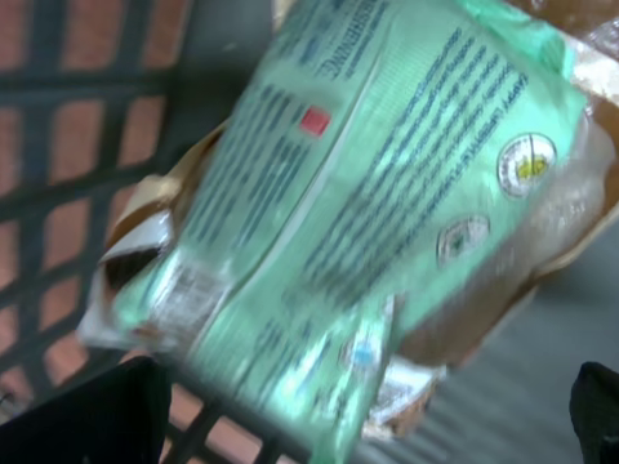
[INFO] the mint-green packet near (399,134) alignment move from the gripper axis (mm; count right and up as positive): [8, 52]
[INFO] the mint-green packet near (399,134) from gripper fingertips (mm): 55
